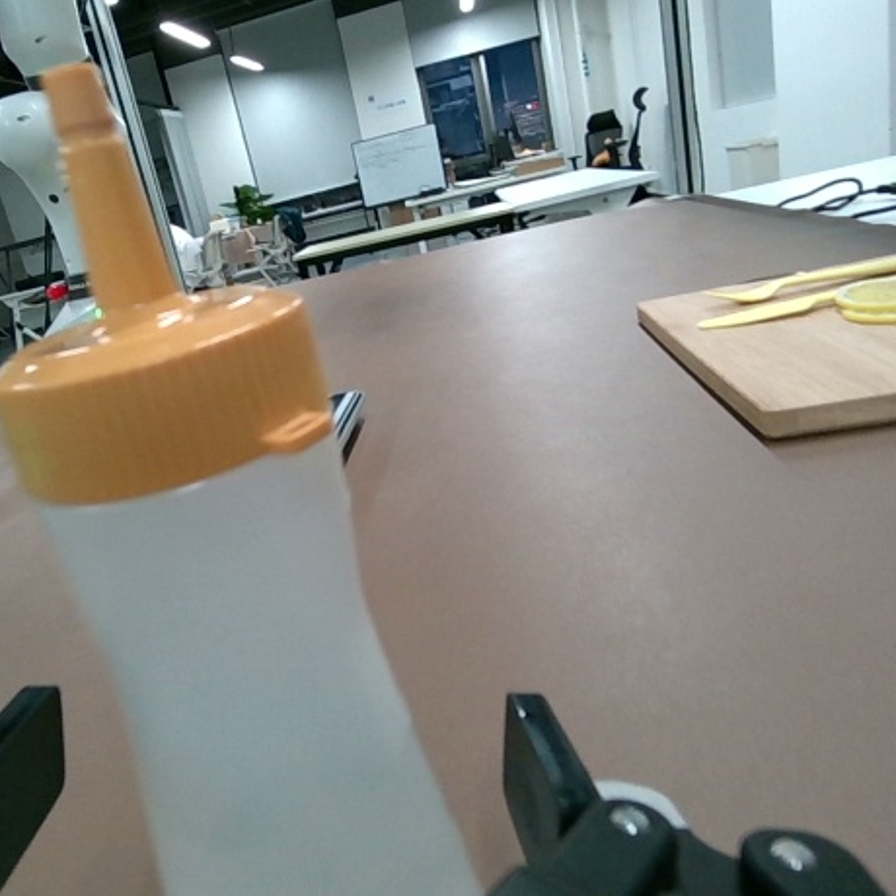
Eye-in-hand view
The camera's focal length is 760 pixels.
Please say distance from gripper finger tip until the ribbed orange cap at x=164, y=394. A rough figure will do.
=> 9 centimetres.
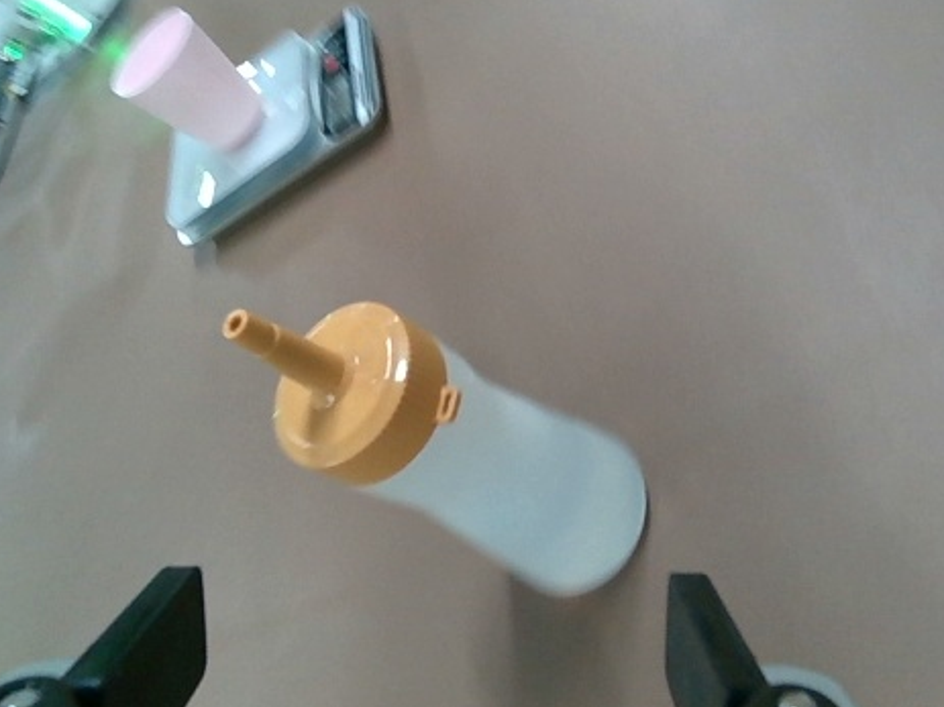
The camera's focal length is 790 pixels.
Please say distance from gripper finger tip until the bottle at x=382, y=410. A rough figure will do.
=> 6 centimetres.
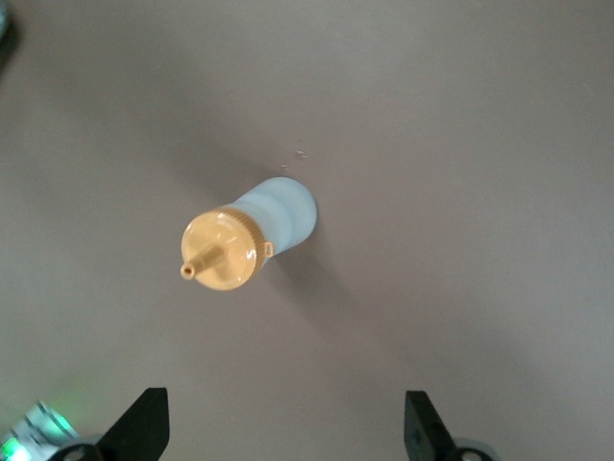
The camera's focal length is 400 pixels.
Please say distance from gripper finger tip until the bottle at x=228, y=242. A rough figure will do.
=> 13 centimetres.
